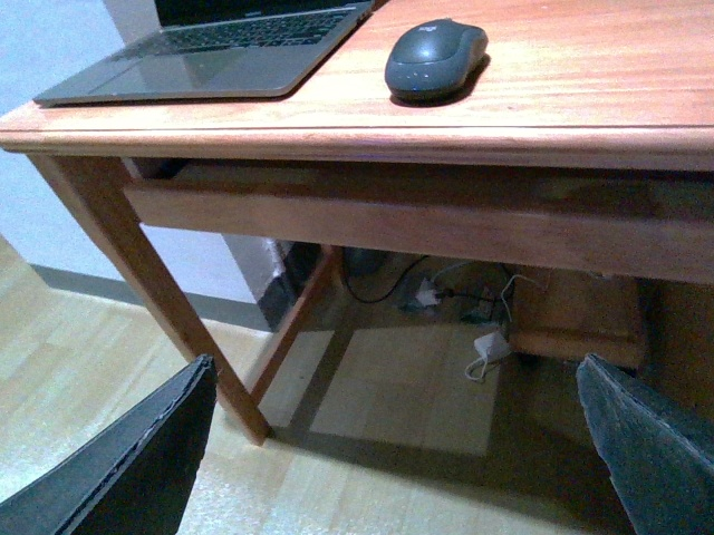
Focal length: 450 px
Please compare the point at column 109, row 371 and the point at column 657, row 60 and say which is nearer to the camera.
Answer:
point at column 657, row 60
Hey, which is nearer the camera, the point at column 423, row 343 or the drawer at column 424, row 223?
Answer:
drawer at column 424, row 223
depth of the point at column 47, row 444
In meters, please. Just the number.
Answer:
1.048
